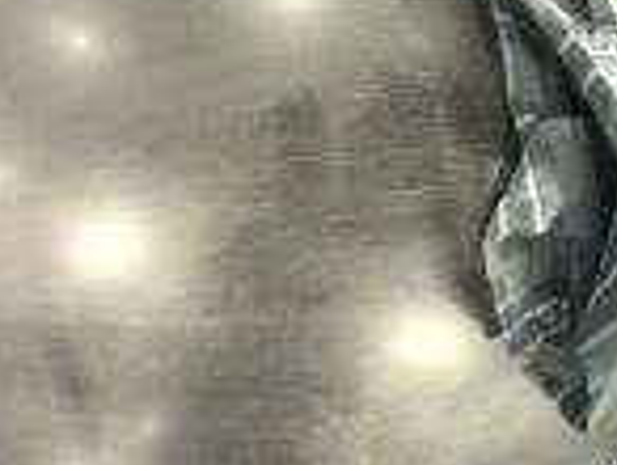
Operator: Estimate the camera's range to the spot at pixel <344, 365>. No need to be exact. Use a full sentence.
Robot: The spot at pixel <344, 365> is at a depth of 5 in.
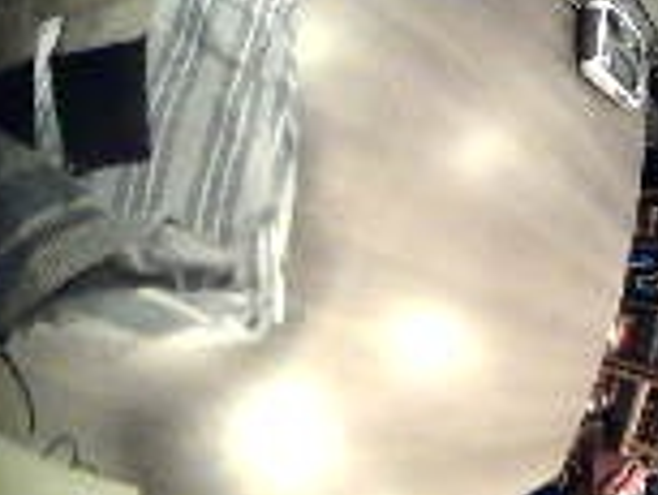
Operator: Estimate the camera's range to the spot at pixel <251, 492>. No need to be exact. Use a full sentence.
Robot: The spot at pixel <251, 492> is at a depth of 10 in.
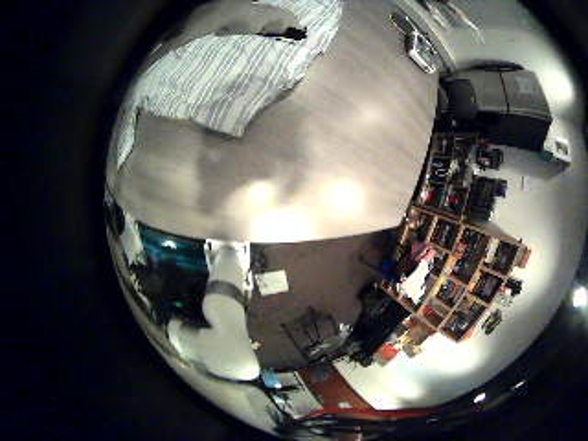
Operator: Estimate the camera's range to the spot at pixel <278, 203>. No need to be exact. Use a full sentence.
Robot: The spot at pixel <278, 203> is at a depth of 11 in.
